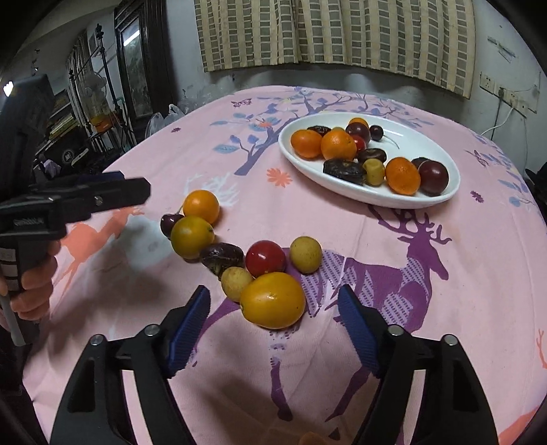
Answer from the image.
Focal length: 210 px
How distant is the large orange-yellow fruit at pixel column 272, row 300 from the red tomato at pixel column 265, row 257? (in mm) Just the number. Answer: 35
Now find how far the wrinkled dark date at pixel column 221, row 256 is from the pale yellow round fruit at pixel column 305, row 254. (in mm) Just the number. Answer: 60
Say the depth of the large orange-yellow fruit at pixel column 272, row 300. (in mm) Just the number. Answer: 119
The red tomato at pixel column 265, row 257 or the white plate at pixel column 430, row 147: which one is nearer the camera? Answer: red tomato
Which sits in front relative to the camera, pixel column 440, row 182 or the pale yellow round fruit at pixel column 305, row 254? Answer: pale yellow round fruit at pixel column 305, row 254
